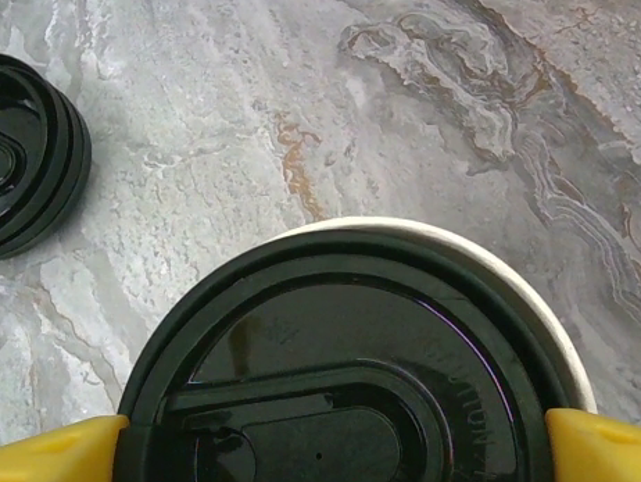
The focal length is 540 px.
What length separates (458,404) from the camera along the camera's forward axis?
9.0 cm

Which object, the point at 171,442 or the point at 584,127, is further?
the point at 584,127

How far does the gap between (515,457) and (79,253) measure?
22.3cm

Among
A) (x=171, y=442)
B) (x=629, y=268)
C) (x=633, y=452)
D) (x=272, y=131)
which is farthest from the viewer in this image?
(x=272, y=131)

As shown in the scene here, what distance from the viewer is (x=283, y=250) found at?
105 mm

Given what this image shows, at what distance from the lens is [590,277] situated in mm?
218

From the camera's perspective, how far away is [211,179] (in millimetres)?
257

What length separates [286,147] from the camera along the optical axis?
0.26 metres

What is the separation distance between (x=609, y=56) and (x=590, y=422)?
0.22 m

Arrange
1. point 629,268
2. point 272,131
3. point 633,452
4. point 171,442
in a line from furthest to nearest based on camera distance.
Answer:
1. point 272,131
2. point 629,268
3. point 171,442
4. point 633,452

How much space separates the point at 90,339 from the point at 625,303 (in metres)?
0.23

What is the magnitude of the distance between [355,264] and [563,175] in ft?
0.56

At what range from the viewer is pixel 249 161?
0.844 feet

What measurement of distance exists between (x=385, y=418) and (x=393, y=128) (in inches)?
7.17

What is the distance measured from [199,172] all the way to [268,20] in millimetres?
91

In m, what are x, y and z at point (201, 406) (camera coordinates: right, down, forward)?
(-0.021, 0.029, 0.095)

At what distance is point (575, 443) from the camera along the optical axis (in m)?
0.08

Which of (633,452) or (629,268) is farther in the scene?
(629,268)

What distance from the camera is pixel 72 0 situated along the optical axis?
305 mm

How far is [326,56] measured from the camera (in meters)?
0.27

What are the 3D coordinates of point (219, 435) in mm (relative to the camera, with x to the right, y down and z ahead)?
(-18, 34, 95)

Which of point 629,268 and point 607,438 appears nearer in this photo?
point 607,438

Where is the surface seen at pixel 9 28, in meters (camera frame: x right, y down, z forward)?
(-0.176, -0.120, 0.305)
